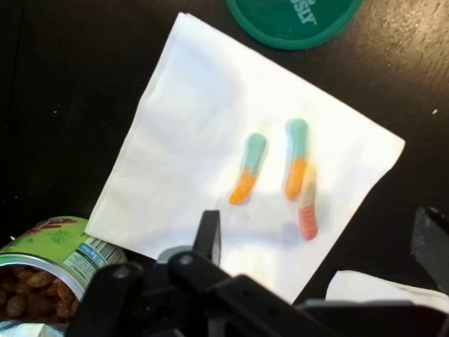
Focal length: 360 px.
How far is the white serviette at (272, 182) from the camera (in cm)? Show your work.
True span ≈ 16.7 cm
Edges: (133, 121), (351, 217)
Apparent span = √((351 - 133)² + (217 - 121)²) = 238 px
Distance = focal length × true span / apparent span = 360 × 16.7 / 238 = 25.3 cm
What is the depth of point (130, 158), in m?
0.255
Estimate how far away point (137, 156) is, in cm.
25.4
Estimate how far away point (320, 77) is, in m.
0.233
